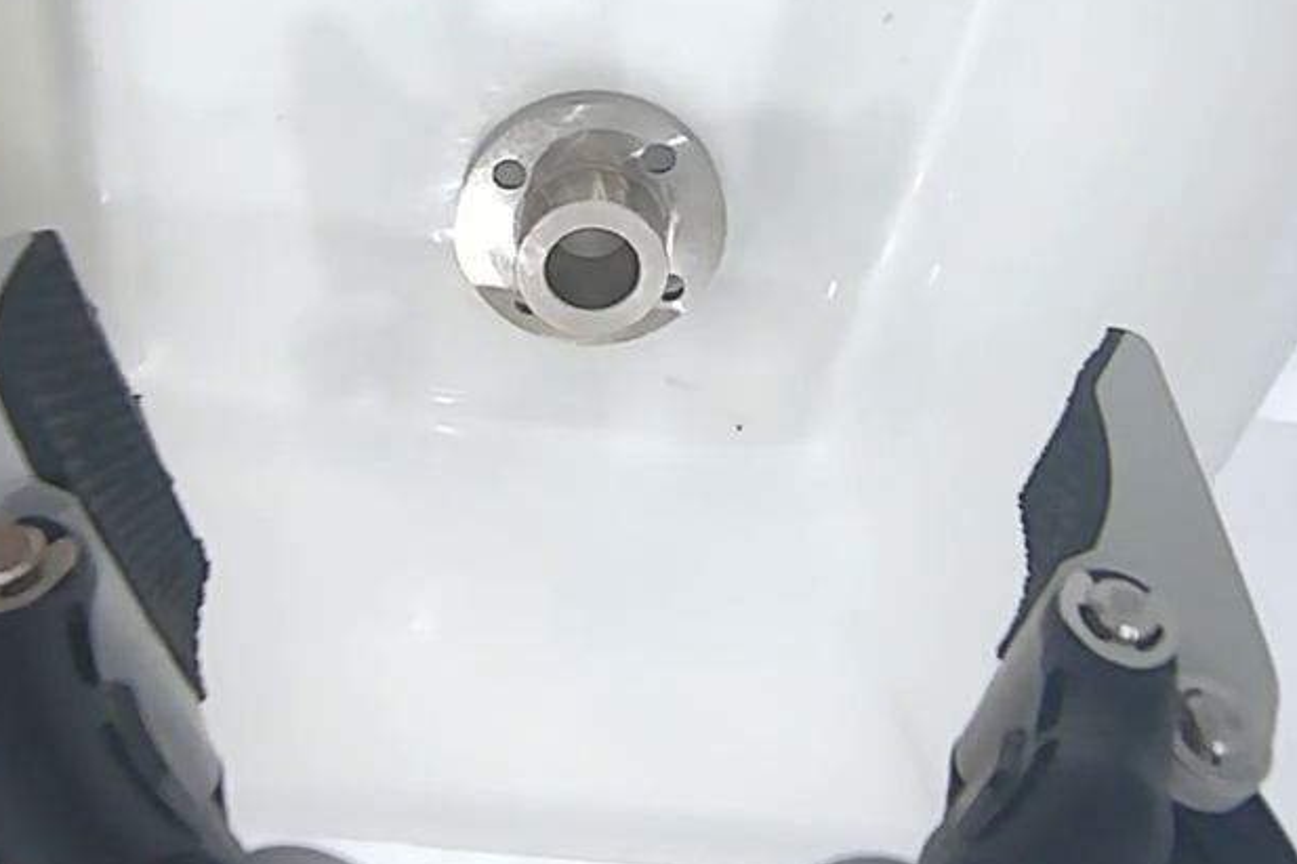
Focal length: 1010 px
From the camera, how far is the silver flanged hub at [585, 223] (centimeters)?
The camera is 18.9 cm from the silver flanged hub at [585, 223].
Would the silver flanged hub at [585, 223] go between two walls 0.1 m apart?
yes
